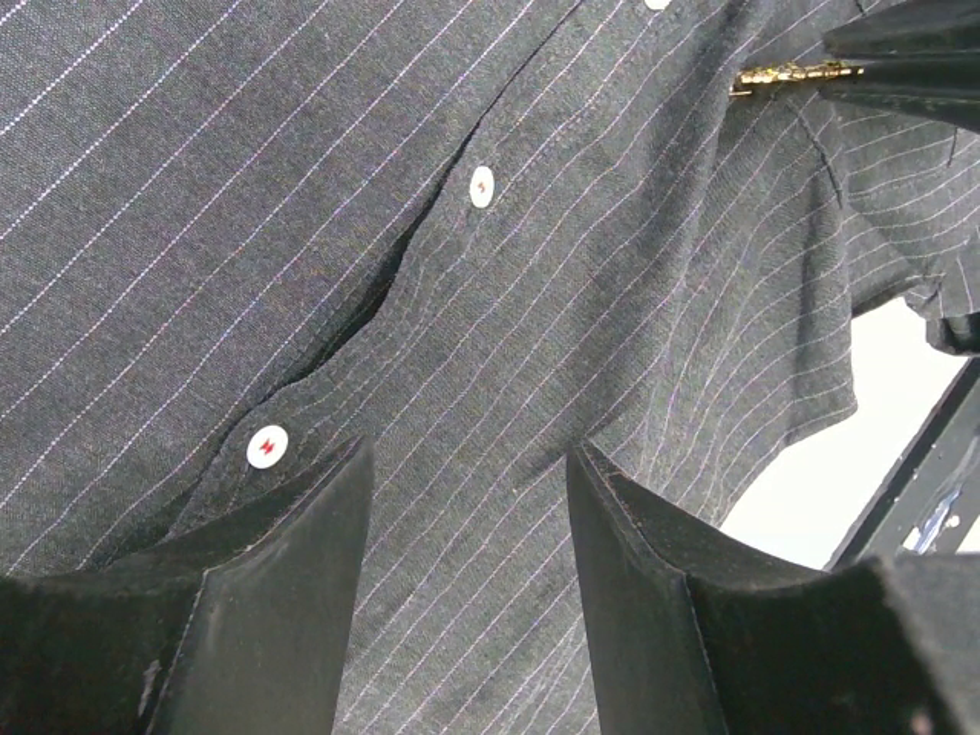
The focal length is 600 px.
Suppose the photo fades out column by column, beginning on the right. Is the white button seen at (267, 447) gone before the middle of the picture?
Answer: No
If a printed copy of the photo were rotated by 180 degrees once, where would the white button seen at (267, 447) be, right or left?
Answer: Right
